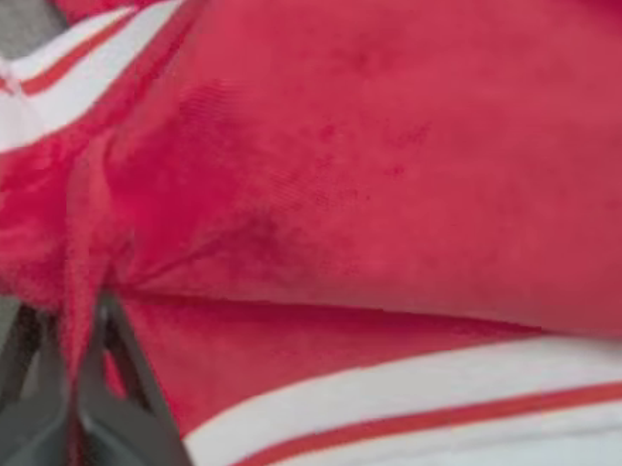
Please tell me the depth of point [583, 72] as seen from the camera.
Point [583, 72] sits about 15.1 cm away.
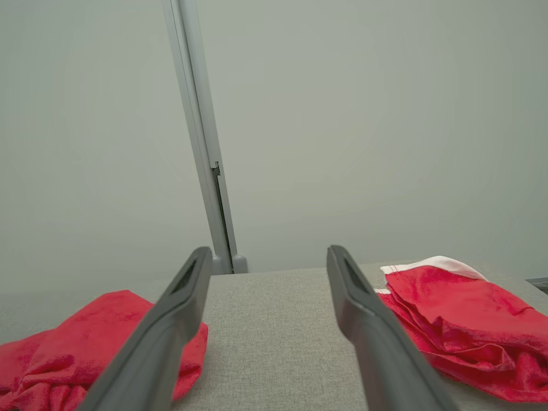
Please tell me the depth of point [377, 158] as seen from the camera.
Point [377, 158] sits about 70.4 cm away.
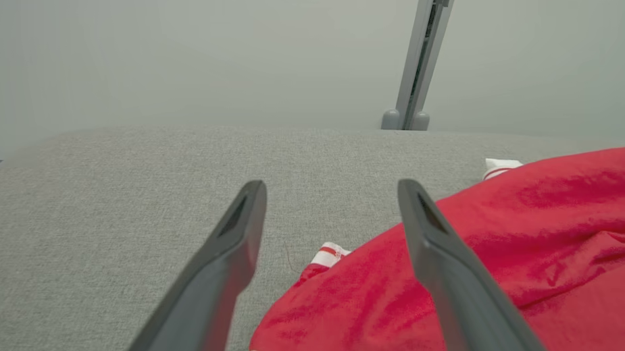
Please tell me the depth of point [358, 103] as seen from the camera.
Point [358, 103] sits about 74.0 cm away.
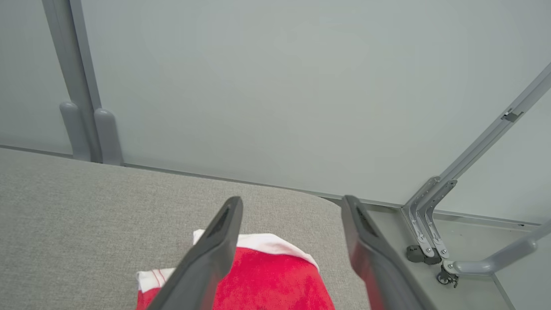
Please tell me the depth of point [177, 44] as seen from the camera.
Point [177, 44] sits about 48.3 cm away.
